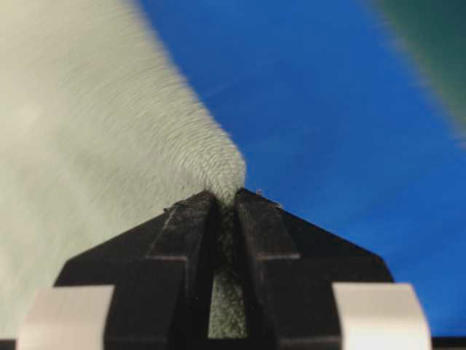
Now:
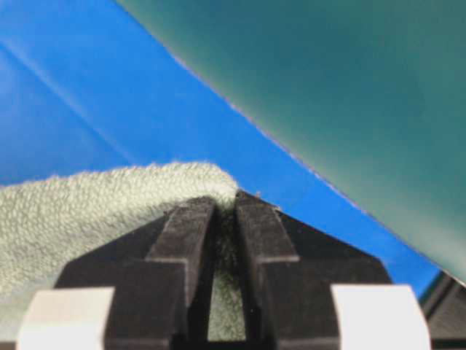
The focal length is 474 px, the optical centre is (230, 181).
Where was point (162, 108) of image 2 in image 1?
[316, 41]
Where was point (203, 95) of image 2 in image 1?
[364, 36]
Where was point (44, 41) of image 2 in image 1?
out of view
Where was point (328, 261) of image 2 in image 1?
on the gripper
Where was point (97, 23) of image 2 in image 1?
out of view
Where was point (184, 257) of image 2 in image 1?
on the gripper
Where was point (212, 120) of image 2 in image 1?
[370, 67]
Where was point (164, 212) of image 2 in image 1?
moved
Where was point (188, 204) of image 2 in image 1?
moved
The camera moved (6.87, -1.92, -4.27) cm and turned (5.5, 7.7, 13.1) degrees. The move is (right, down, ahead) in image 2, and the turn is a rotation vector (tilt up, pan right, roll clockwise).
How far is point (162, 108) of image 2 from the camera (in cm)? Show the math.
In image 1: (316, 41)
Lens distortion: small
Corrected for the turn = (316, 41) rotated by (-5.5, -7.7, -13.1) degrees = (223, 82)
Parallax in x = 223 − 162 = 61 px
Pixels from centre = 223 − 230 = -7 px
Depth = (focal length × move right − pixels from centre × move ahead) / parallax = (474 × 6.87 − (-7) × (-4.27)) / 61 = (3256.38 − 29.89) / 61 = 3226.49 / 61 = 52.9 cm
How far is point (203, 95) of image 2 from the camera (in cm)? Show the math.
In image 1: (364, 36)
Lens distortion: small
Corrected for the turn = (364, 36) rotated by (-5.5, -7.7, -13.1) degrees = (266, 69)
Parallax in x = 266 − 203 = 63 px
Pixels from centre = 266 − 230 = 36 px
Depth = (focal length × move right − pixels from centre × move ahead) / parallax = (474 × 6.87 − 36 × (-4.27)) / 63 = (3256.38 − (-153.72)) / 63 = 3410.1 / 63 = 54.1 cm
